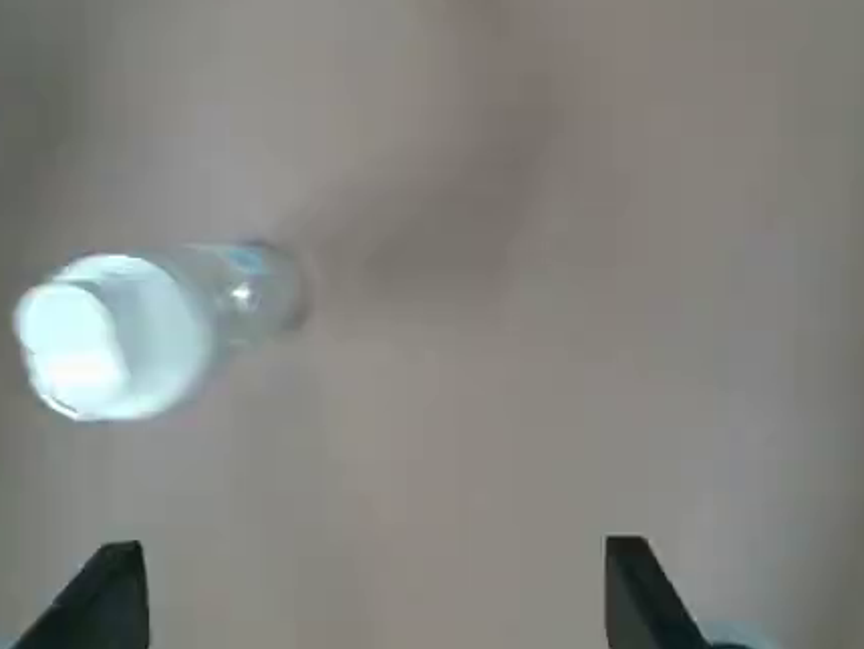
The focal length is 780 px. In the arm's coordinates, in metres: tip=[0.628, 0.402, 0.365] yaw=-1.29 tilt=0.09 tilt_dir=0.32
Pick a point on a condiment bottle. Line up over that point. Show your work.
Condiment bottle: pixel (154, 323)
Spot straight below the gripper: (417, 336)
Offset right in the image ≈ -0.103 m
Offset up in the image ≈ 0.029 m
Image right, in the arm's axes = (cos(yaw), sin(yaw)) = (cos(-1.29), sin(-1.29)) = (0.277, -0.961)
Image up, in the arm's axes = (-sin(yaw), cos(yaw)) = (0.961, 0.277)
Move = offset right × image right + offset up × image up = -0.103 × (0.277, -0.961) + 0.029 × (0.961, 0.277) = (-0.001, 0.107) m
Target = tip + move = (0.628, 0.402) + (-0.001, 0.107) = (0.627, 0.509) m
Length of the move = √((-0.001)² + 0.107²) = 0.107 m
Lined up before the move (within 0.02 m)? 0.107 ≥ 0.02, so no
